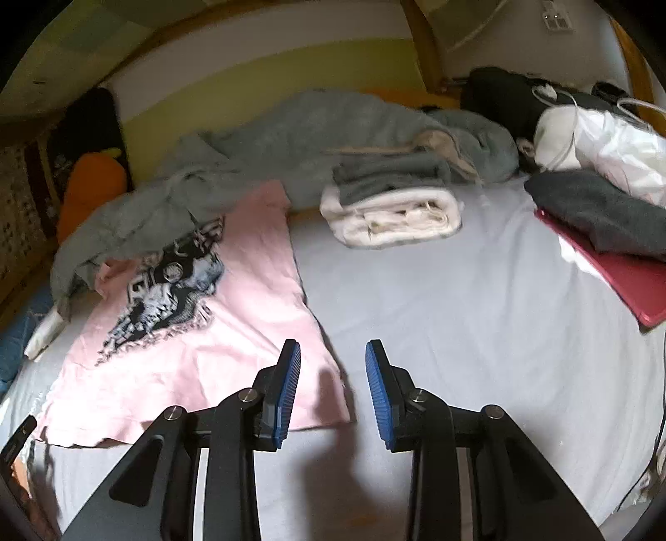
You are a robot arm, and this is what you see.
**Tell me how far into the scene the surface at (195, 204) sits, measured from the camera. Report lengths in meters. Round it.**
0.52

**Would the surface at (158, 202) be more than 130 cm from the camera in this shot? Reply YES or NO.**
NO

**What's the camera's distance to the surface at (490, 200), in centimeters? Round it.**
31

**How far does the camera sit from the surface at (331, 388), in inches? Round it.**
6

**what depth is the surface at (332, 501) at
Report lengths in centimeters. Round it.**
10

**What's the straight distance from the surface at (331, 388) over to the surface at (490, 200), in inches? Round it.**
13

